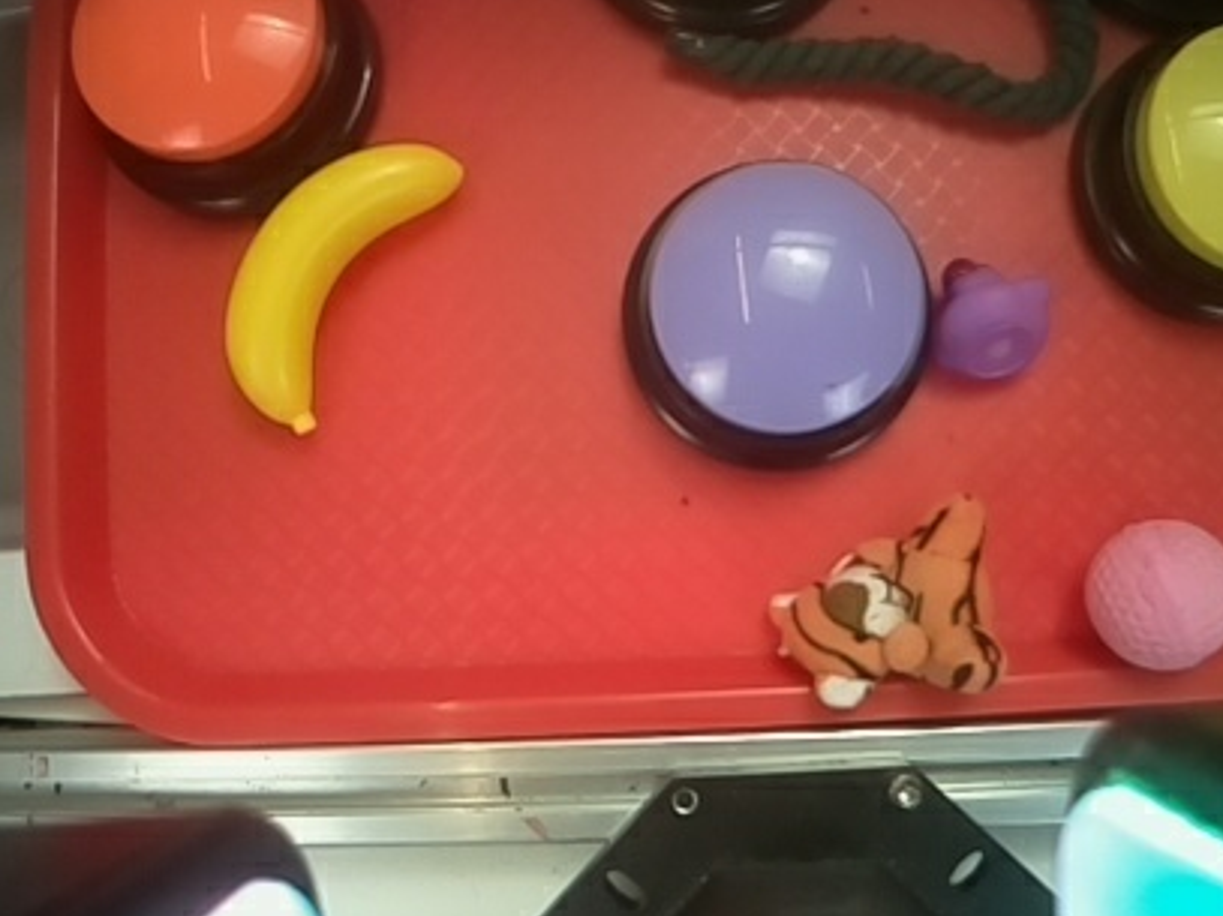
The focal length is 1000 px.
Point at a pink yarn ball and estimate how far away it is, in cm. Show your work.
Pixel: (1164, 596)
Edge pixels: (1164, 521), (1164, 671)
Size in pixels = 671 - 521 = 150 px
Real size ≈ 4.4 cm
Distance from the camera = focal length * real size / size in pixels = 1000 * 4.4 / 150 = 29.3 cm
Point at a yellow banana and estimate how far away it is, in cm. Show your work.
Pixel: (329, 268)
Edge pixels: (245, 398), (396, 146)
Size in pixels = sqrt((396 - 245)^2 + (398 - 146)^2) = 294 px
Real size ≈ 9.1 cm
Distance from the camera = focal length * real size / size in pixels = 1000 * 9.1 / 294 = 31.0 cm
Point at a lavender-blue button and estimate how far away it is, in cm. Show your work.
Pixel: (773, 304)
Edge pixels: (776, 160), (776, 467)
Size in pixels = 467 - 160 = 307 px
Real size ≈ 8.9 cm
Distance from the camera = focal length * real size / size in pixels = 1000 * 8.9 / 307 = 29.0 cm
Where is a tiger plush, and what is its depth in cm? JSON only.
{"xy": [893, 608], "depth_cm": 28.8}
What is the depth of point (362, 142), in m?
0.319
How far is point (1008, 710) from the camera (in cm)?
30.1
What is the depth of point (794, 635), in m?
0.298
